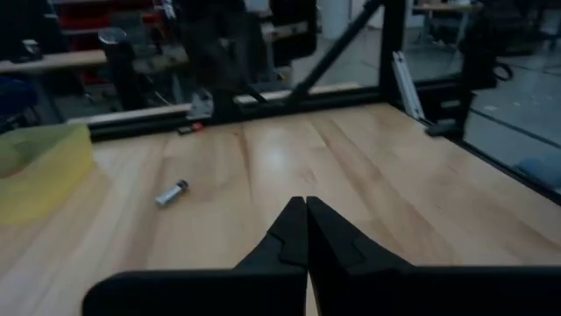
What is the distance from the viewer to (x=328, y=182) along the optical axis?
1.256 ft

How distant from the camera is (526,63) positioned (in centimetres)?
361.7

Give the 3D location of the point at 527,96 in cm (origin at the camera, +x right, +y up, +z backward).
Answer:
(243.9, 64.2, -279.7)

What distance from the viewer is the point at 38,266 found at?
0.289m

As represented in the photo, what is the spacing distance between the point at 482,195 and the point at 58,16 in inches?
170.20

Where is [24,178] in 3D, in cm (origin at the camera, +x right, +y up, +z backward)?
(-31.0, -2.2, -33.8)

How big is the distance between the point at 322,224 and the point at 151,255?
26.8 cm

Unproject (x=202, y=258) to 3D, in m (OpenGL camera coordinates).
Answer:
(-0.079, -0.097, -0.281)

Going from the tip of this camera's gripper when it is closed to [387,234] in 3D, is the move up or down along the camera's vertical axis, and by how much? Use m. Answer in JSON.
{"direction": "down", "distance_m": 0.057}

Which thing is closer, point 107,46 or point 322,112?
point 322,112

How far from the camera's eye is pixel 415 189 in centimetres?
35.4

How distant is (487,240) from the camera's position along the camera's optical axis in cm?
27.2

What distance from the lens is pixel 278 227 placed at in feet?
0.255

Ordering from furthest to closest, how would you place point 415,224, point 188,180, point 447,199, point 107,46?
point 107,46 → point 188,180 → point 447,199 → point 415,224

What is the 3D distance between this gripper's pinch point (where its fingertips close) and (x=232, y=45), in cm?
19.9

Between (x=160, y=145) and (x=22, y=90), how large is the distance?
9.908 ft

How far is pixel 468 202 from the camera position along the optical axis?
1.058 ft

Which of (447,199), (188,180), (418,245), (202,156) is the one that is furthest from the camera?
(202,156)

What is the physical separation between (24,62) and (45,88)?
27.8cm

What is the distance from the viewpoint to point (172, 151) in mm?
502

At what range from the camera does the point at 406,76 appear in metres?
0.573

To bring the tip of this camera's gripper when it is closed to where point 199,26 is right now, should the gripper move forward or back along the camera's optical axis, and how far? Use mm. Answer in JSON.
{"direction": "forward", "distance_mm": 143}

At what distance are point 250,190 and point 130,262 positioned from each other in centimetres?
15.8

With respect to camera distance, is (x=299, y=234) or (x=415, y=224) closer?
(x=299, y=234)

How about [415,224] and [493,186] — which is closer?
[415,224]

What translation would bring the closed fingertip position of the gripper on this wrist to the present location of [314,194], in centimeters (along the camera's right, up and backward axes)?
(3.0, -2.4, -25.1)

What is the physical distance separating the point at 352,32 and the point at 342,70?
10.716 ft
